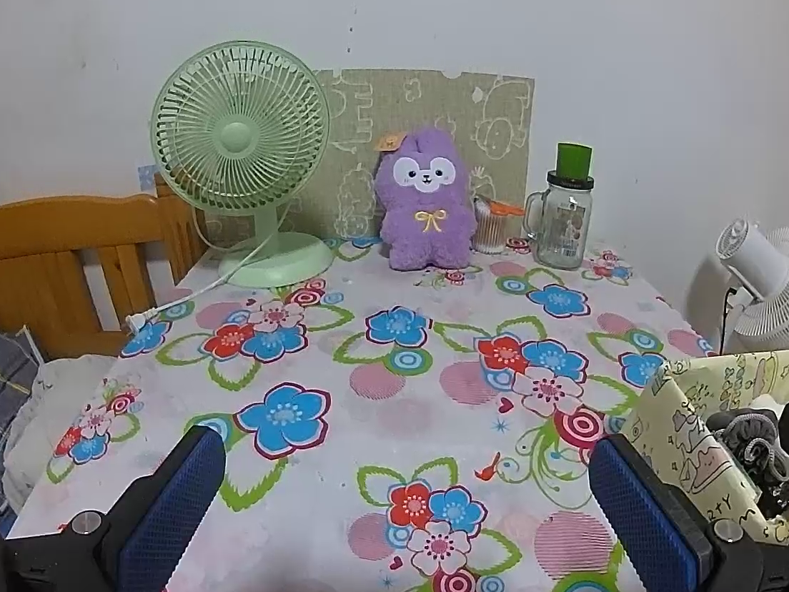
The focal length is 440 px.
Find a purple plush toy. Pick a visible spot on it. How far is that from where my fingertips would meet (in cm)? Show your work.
Where the fingertips would meet: pixel (403, 419), depth ~ 13.1 cm
Purple plush toy: pixel (421, 180), depth ~ 60.8 cm
Forward = object depth - fingertip depth = 60.8 - 13.1 = 47.7 cm
Right of the fingertips ~ 2.4 cm
Down from the fingertips ~ -21.1 cm
Straight-line distance = sqrt(forward**2 + right**2 + down**2) = sqrt(47.7**2 + 2.4**2 + (-21.1)**2) = 52.2 cm
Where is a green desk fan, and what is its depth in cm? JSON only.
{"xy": [239, 126], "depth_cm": 42.9}
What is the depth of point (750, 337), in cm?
66.1
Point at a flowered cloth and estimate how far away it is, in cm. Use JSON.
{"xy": [405, 555], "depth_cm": 24.9}
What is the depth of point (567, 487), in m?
0.293
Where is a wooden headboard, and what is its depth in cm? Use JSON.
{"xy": [32, 271], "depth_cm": 66.7}
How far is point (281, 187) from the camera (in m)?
0.506
